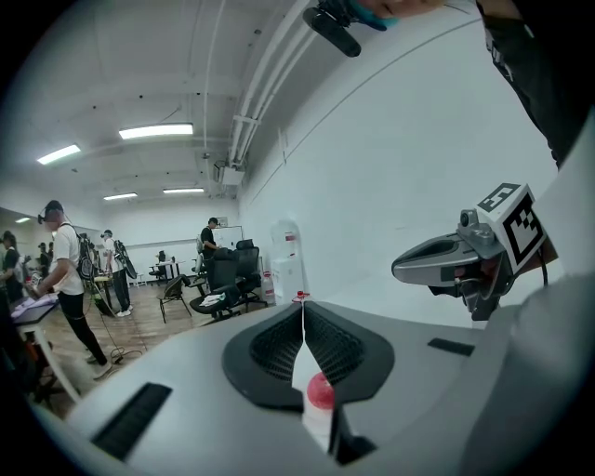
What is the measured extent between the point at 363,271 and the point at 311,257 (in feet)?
2.031

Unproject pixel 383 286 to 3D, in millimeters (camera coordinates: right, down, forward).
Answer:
(470, 290, 692)

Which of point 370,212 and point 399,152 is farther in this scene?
point 370,212

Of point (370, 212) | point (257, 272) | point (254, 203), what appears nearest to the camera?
point (370, 212)

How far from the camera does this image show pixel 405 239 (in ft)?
2.253

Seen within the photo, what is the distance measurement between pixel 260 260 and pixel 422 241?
2.964 m

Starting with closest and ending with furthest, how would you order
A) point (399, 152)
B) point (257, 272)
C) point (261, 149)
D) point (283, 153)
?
1. point (399, 152)
2. point (283, 153)
3. point (257, 272)
4. point (261, 149)

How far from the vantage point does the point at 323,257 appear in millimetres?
1318

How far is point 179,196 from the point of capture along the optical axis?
383.3cm

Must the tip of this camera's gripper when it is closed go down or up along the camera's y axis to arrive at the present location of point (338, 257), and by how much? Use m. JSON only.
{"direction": "down", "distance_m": 0.140}

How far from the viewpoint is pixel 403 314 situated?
41.6 centimetres

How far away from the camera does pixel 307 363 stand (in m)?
0.354

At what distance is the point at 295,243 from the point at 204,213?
428.5cm

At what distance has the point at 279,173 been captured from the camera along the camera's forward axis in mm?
1981

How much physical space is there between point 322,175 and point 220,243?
171.01 inches

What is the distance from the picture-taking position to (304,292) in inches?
63.65

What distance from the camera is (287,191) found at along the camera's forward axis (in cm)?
181.4

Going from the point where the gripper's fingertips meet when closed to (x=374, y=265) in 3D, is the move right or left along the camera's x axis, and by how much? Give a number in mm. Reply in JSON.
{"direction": "right", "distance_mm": 498}

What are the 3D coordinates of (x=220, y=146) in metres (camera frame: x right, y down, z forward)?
(-1.823, -2.063, 2.691)

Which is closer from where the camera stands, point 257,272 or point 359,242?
point 359,242

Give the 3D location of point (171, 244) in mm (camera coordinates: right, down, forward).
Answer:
(-4077, 285, 3564)

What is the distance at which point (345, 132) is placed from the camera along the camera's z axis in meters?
0.944

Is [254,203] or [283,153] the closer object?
[283,153]

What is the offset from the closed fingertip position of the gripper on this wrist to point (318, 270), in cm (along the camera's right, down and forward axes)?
(18.6, 30.4, 129.2)

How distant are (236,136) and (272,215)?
1.444 metres

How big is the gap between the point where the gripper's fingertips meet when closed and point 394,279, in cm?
88.3

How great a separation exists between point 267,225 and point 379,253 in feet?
6.868
